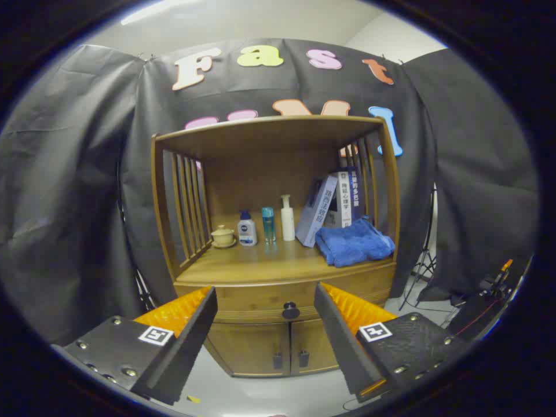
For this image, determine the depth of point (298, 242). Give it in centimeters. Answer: 64.0 centimetres
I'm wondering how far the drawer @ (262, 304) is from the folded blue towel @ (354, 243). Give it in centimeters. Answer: 26.1 centimetres
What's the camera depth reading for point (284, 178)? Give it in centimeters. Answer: 72.2 centimetres
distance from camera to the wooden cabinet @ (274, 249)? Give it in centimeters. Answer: 59.3 centimetres
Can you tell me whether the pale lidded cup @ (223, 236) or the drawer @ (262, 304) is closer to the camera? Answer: the drawer
